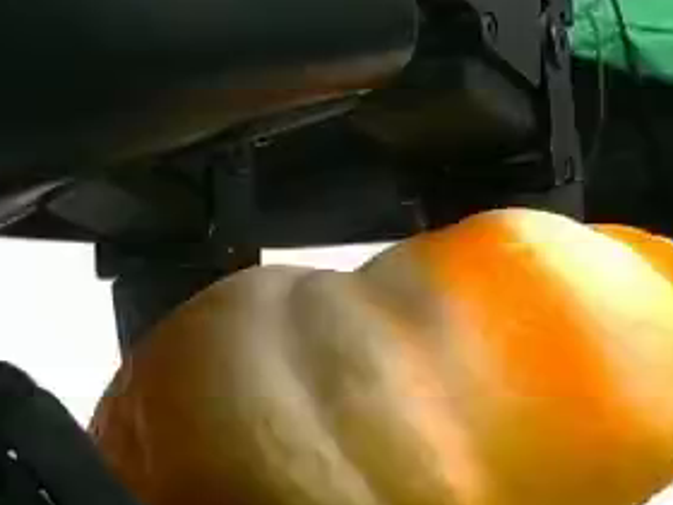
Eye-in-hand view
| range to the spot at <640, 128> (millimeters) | 740 |
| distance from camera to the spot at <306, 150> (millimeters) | 733 |
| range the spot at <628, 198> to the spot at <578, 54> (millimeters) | 125 |
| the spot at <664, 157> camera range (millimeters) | 747 |
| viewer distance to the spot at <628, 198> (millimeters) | 757 |
